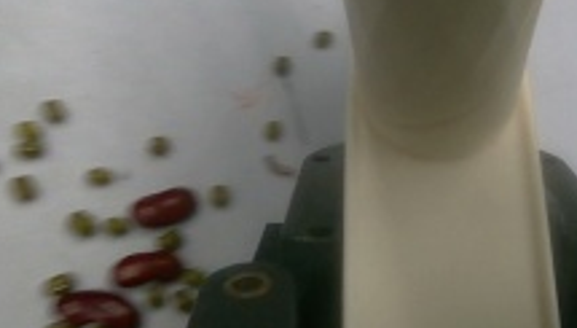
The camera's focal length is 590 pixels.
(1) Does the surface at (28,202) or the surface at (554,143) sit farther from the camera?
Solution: surface at (554,143)
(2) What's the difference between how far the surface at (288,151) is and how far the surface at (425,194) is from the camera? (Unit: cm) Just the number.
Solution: 6.8
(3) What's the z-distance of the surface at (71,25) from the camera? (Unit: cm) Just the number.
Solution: 15.4
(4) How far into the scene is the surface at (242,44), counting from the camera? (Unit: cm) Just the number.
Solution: 16.4
